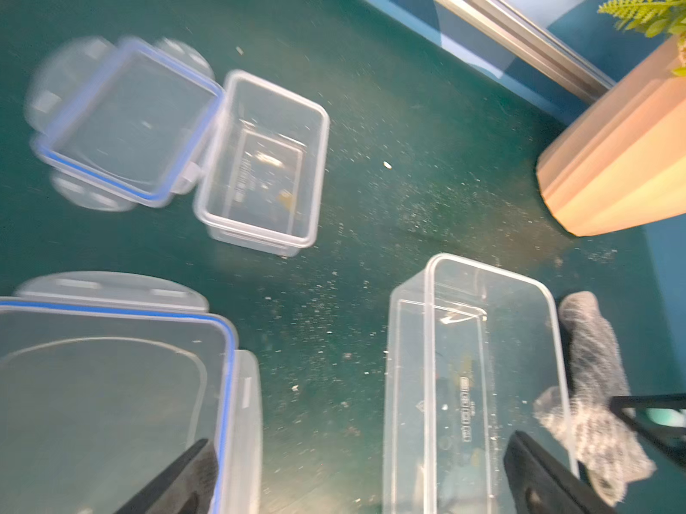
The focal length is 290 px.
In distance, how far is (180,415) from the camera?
8.00 inches

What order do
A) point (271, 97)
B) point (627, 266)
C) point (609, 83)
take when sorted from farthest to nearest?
1. point (627, 266)
2. point (609, 83)
3. point (271, 97)

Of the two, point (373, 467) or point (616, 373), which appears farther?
point (616, 373)

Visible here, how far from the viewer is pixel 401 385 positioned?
0.253 meters

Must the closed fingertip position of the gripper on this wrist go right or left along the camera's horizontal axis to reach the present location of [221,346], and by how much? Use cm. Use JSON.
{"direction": "left", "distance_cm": 9.9}

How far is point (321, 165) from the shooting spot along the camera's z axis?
0.843ft

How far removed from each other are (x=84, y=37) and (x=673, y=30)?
0.556m

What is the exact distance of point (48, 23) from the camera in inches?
9.96

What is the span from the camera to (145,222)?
0.766ft

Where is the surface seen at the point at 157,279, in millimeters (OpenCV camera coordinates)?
(-138, 17, 224)

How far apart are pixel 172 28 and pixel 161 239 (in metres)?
0.197

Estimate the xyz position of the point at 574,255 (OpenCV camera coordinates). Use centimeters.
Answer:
(36.6, -0.1, 43.2)

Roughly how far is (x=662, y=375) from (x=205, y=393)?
2.229ft

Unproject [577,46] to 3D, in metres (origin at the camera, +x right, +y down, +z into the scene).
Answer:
(0.335, -0.280, 0.406)

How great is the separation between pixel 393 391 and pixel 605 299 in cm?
41.3

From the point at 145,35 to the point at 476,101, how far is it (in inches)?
16.39

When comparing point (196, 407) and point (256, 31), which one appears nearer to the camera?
point (196, 407)

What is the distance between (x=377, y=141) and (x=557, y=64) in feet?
1.041

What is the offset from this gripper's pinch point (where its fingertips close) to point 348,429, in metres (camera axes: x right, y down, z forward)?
(-0.001, 0.083, 0.147)

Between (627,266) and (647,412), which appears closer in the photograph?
(647,412)

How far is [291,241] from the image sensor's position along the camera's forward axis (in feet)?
0.740

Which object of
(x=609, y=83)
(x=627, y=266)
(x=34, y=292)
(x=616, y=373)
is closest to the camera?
(x=34, y=292)

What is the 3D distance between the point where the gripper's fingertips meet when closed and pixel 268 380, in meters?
0.157

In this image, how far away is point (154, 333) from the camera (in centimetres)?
21.3

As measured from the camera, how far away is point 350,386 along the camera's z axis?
250 mm

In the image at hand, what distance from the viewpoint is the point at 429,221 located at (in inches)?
13.39

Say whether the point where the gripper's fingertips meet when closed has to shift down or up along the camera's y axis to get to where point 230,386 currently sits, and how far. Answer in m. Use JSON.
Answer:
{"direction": "down", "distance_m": 0.036}
